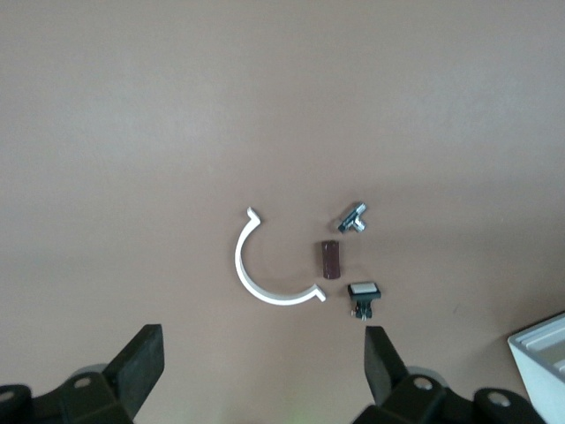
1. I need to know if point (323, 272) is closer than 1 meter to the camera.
yes
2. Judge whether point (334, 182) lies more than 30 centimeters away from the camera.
yes
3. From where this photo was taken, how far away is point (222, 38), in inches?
20.4 inches
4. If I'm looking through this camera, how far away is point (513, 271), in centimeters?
60.6 centimeters
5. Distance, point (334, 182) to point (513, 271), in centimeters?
36.5 centimeters
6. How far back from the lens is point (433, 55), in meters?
0.532 meters
